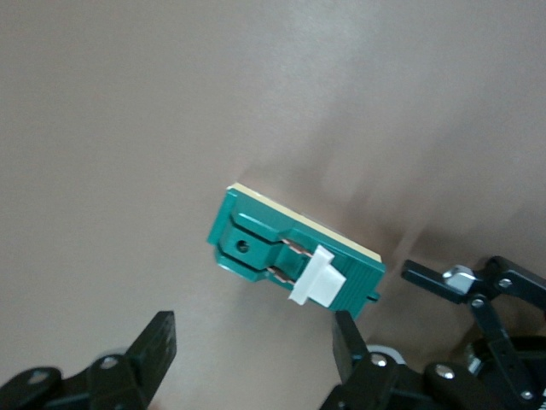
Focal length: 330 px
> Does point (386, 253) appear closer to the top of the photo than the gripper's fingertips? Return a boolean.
True
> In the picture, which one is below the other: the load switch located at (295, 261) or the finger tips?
The finger tips
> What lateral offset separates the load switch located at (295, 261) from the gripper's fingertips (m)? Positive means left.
-0.025
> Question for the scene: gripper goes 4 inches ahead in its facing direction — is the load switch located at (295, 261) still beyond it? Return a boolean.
False
